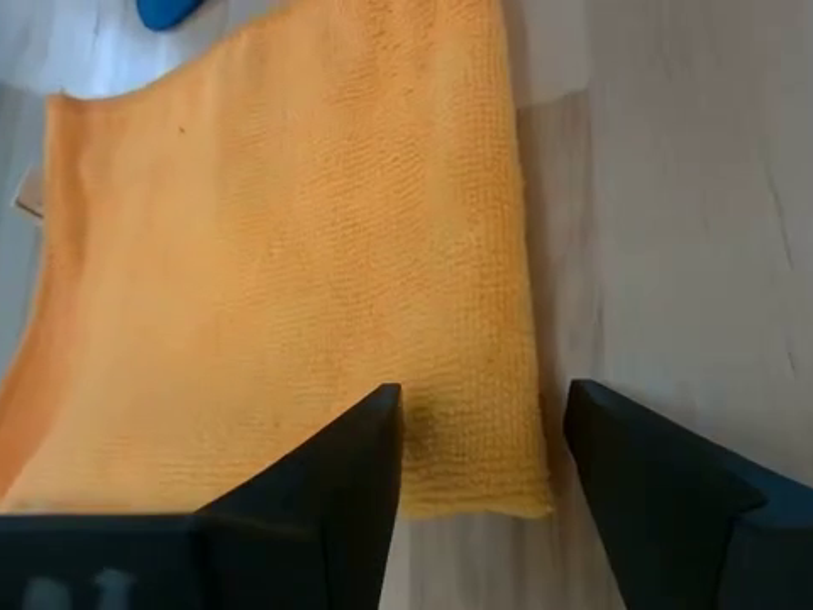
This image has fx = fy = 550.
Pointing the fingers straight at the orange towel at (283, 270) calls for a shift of 5.1 cm left and 1.4 cm up.
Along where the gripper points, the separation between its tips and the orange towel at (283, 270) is 4.9 cm.
